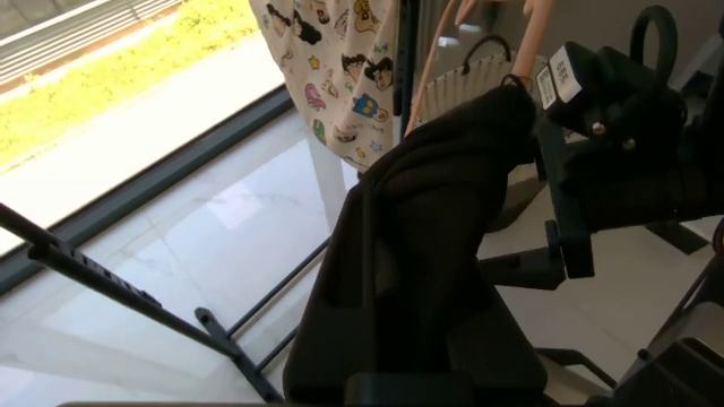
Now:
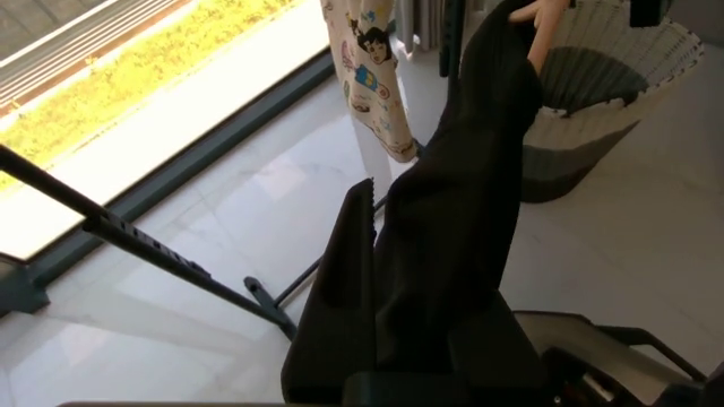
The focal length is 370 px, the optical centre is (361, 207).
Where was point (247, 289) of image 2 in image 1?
[198, 321]
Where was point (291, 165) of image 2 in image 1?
[247, 193]
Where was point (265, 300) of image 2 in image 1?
[217, 331]
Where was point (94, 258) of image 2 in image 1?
[22, 291]
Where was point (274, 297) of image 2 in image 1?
[226, 329]
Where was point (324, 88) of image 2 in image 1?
[282, 120]
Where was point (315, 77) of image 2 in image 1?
[274, 109]
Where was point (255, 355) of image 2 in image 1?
[203, 391]
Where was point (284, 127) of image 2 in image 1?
[241, 155]
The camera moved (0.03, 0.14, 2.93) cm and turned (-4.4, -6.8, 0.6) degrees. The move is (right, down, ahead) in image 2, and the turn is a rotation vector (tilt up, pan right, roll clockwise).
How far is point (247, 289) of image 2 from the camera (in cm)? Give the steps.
Match in image 1: (198, 321)
Lens distortion: small
Without the rotation = (198, 321) rotated by (4.4, 6.8, -0.6) degrees = (252, 288)
Shift in x = 252 − 247 = 5 px, too small to triangulate
Estimated depth ≈ 116.7 cm
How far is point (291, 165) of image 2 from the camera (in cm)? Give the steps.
Match in image 1: (247, 193)
Lens distortion: small
Without the rotation = (247, 193) rotated by (4.4, 6.8, -0.6) degrees = (293, 166)
Shift in x = 293 − 291 = 2 px, too small to triangulate
Estimated depth ≈ 136.6 cm
